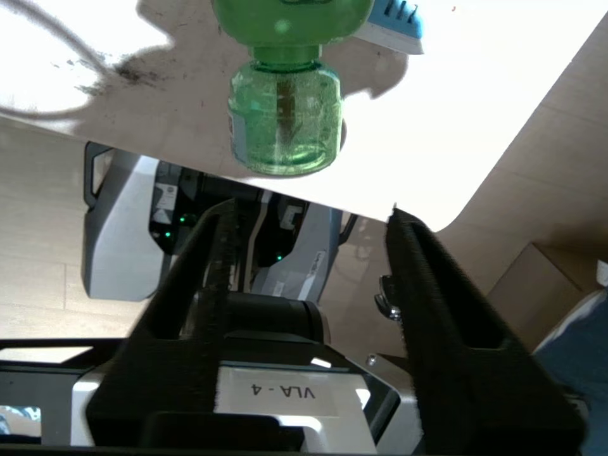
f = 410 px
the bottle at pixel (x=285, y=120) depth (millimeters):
145
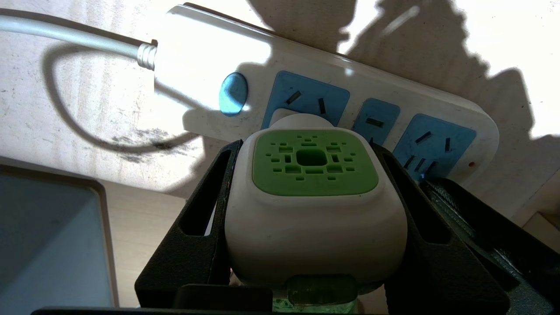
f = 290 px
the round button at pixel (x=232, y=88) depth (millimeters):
132
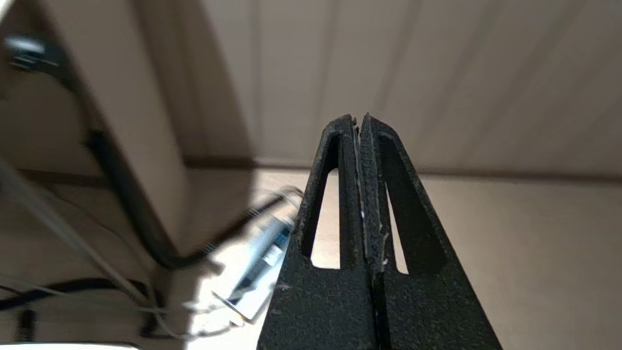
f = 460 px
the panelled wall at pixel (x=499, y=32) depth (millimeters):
637
